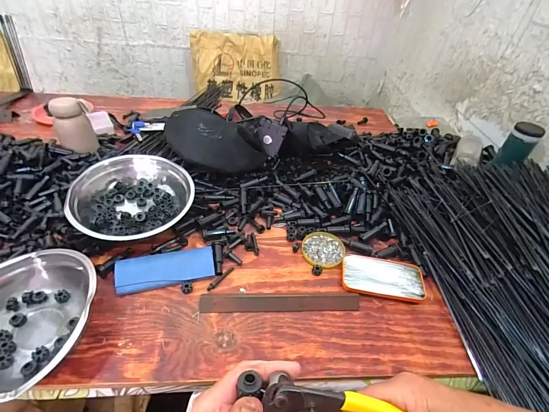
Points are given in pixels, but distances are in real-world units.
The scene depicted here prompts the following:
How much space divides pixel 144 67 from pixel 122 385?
1.840 meters

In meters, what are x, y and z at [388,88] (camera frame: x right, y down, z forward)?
(0.609, -0.627, 1.650)

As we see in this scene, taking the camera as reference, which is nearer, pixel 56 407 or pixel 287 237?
pixel 287 237

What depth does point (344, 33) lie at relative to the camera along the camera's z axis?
5.701 feet

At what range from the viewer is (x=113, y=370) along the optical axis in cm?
43.5

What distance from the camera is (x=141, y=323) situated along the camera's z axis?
1.589 feet

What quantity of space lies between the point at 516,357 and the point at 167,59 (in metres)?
1.975

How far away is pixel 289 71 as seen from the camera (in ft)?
6.065

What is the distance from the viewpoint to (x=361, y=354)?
18.64 inches

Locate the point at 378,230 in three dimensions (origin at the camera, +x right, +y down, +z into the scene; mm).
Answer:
(215, 50, 635)

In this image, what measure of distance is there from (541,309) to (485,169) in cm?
31.1

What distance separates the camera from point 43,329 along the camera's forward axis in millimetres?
469

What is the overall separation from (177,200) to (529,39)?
0.980 metres

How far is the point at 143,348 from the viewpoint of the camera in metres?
0.458

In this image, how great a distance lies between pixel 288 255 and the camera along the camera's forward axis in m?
0.607

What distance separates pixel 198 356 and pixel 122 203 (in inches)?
14.01

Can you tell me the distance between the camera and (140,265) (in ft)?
1.742

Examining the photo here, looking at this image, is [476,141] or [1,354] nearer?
[1,354]

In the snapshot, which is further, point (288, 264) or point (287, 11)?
point (287, 11)

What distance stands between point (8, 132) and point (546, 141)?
1.420 metres

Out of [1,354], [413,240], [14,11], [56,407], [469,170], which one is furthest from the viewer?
[14,11]

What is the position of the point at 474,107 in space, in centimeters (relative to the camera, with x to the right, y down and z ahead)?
(64.9, -32.0, 100.4)

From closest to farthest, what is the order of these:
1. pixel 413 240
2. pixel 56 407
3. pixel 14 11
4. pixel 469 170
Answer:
1. pixel 413 240
2. pixel 469 170
3. pixel 56 407
4. pixel 14 11
